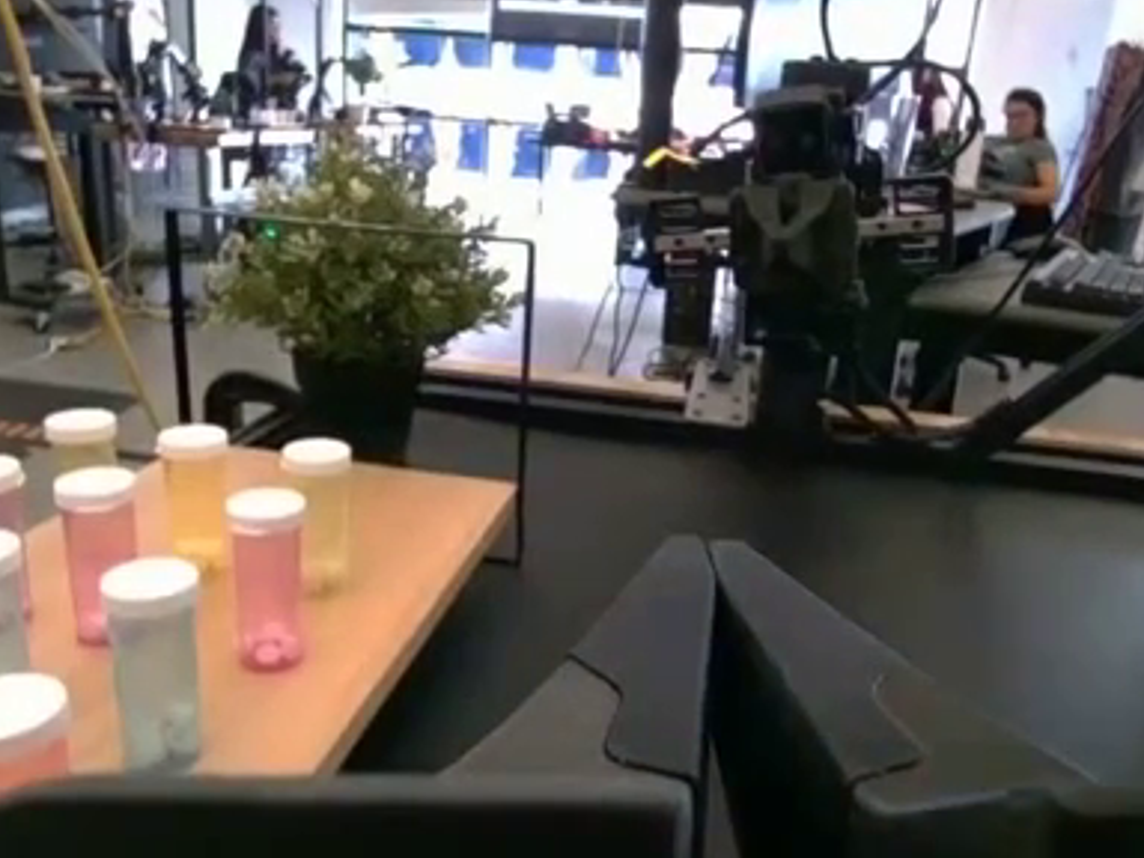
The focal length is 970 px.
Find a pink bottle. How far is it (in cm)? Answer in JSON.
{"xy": [266, 507], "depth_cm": 34.9}
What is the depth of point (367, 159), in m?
0.577
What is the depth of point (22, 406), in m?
2.874
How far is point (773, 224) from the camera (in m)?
0.556
